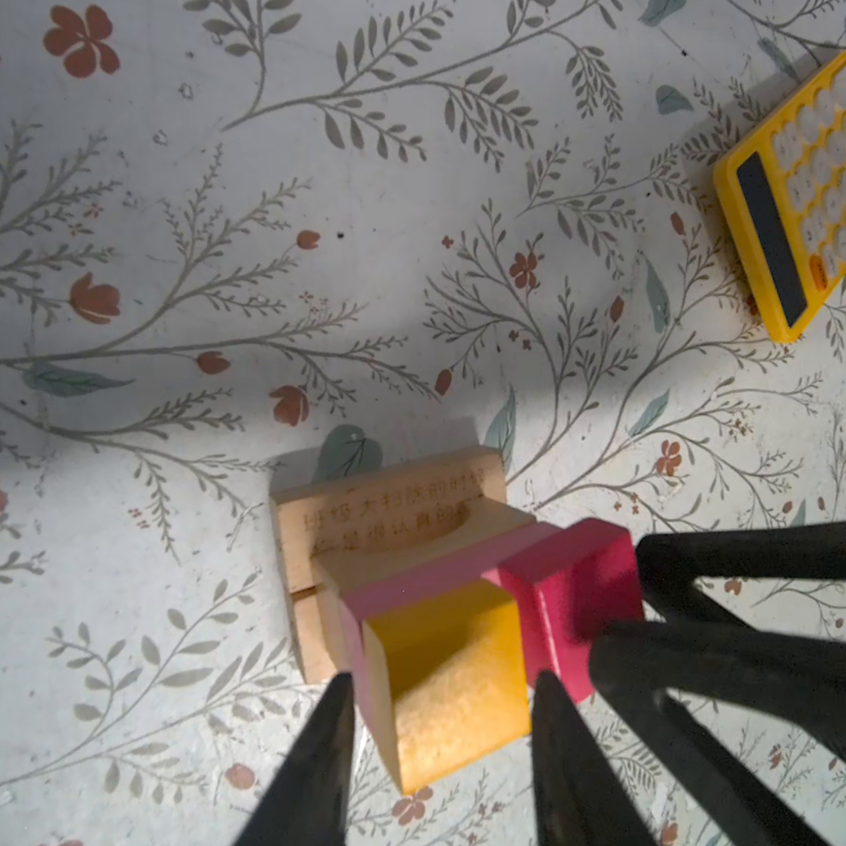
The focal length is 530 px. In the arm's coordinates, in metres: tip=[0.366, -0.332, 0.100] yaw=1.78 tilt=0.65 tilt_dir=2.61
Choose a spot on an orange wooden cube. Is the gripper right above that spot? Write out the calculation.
Orange wooden cube: at (446, 689)
Going straight down, the gripper lands at: (414, 683)
Error right in the picture ~ 0.007 m
Error up in the picture ~ -0.002 m
Picture right, in the arm's axes = (cos(yaw), sin(yaw)) = (cos(1.78), sin(1.78)) = (-0.208, 0.978)
Picture up, in the arm's axes = (-sin(yaw), cos(yaw)) = (-0.978, -0.208)
Move = error right * picture right + error up * picture up = 0.007 * (-0.208, 0.978) + (-0.002) * (-0.978, -0.208) = (0.000, 0.007) m
Goal = tip + move = (0.366, -0.332) + (0.000, 0.007) = (0.366, -0.325) m
Length of the move = sqrt(0.000**2 + 0.007**2) = 0.007 m
Lined up (within 0.02 m)? 0.007 < 0.02, so yes
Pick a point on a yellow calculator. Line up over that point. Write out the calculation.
Yellow calculator: at (800, 196)
Going straight down, the gripper lands at: (414, 683)
Error right in the picture ~ 0.218 m
Error up in the picture ~ 0.138 m
Picture right, in the arm's axes = (cos(yaw), sin(yaw)) = (cos(1.78), sin(1.78)) = (-0.208, 0.978)
Picture up, in the arm's axes = (-sin(yaw), cos(yaw)) = (-0.978, -0.208)
Move = error right * picture right + error up * picture up = 0.218 * (-0.208, 0.978) + 0.138 * (-0.978, -0.208) = (-0.180, 0.184) m
Goal = tip + move = (0.366, -0.332) + (-0.180, 0.184) = (0.186, -0.148) m
Length of the move = sqrt((-0.180)**2 + 0.184**2) = 0.257 m
Lined up already (within 0.02 m)? 0.257 >= 0.02, so no
